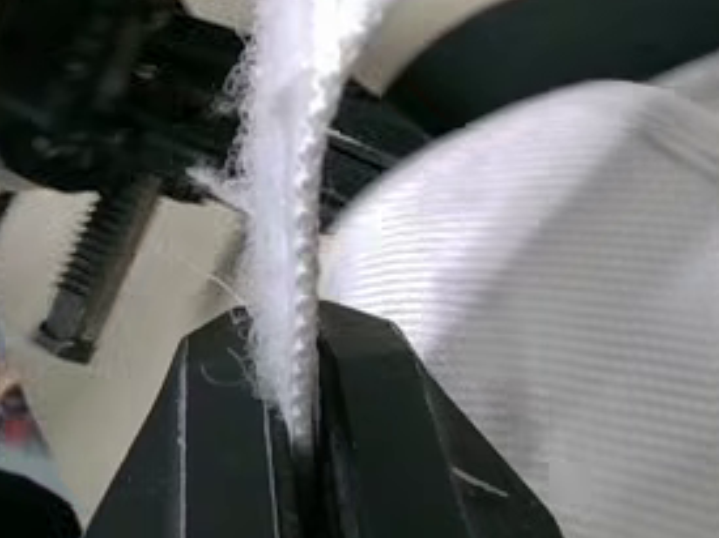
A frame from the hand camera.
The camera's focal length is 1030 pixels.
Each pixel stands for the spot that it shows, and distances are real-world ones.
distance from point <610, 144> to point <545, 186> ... 11mm
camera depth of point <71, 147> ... 198mm
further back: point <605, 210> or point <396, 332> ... Point <605, 210>
